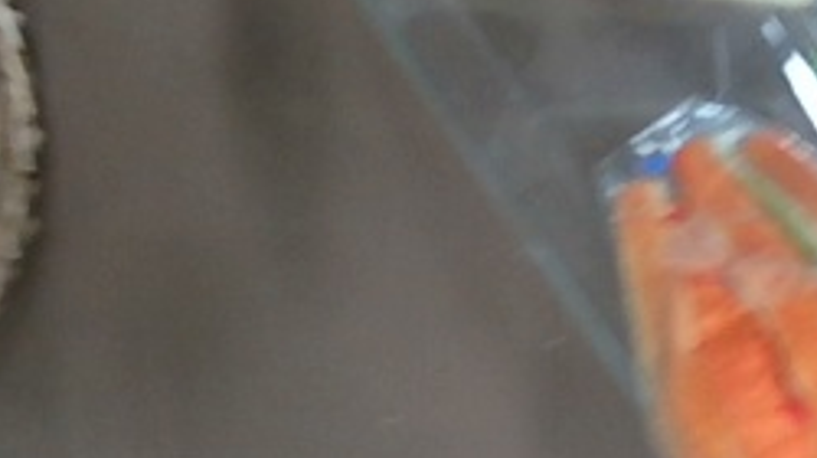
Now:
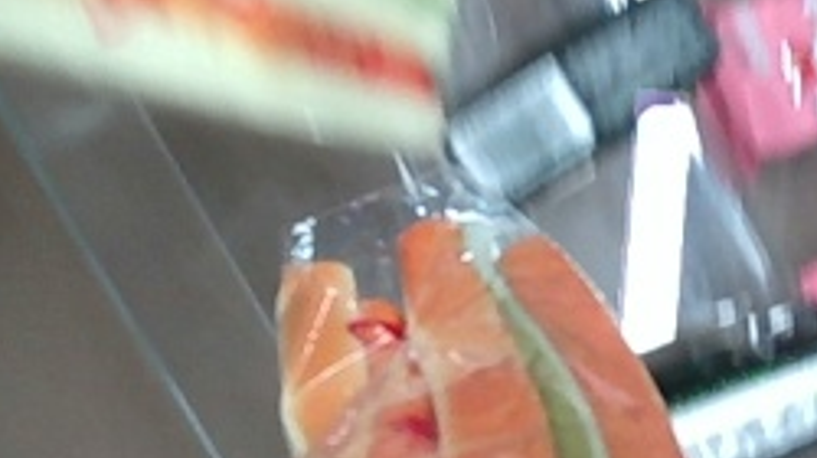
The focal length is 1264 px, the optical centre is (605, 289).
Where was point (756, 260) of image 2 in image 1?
out of view
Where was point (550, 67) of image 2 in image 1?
out of view
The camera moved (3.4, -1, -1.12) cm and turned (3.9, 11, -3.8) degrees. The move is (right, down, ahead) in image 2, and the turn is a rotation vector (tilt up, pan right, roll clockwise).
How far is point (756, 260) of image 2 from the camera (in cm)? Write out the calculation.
In image 1: out of view, so can't triangulate
Depth by eye ≈ 46.3 cm
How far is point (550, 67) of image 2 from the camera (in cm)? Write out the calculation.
In image 1: out of view, so can't triangulate
Depth by eye ≈ 30.8 cm
